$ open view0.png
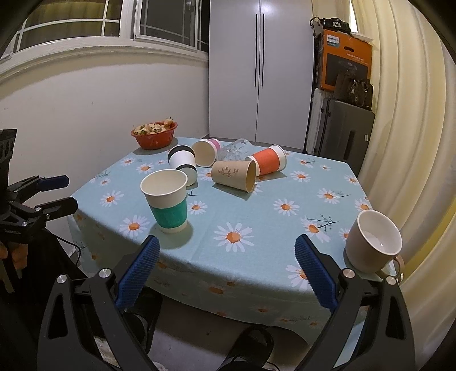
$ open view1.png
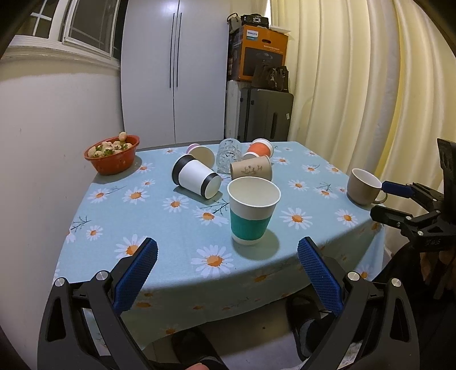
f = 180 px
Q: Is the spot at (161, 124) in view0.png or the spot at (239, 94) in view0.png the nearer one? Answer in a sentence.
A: Between the spot at (161, 124) in view0.png and the spot at (239, 94) in view0.png, the one more in the foreground is the spot at (161, 124) in view0.png.
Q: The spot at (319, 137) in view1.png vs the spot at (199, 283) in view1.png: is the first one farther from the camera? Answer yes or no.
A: Yes.
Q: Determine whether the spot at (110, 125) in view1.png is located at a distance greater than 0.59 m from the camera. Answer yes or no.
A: Yes.
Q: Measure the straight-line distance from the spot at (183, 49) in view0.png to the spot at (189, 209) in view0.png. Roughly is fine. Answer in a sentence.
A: The 3D distance between the spot at (183, 49) in view0.png and the spot at (189, 209) in view0.png comes to 1.36 m.
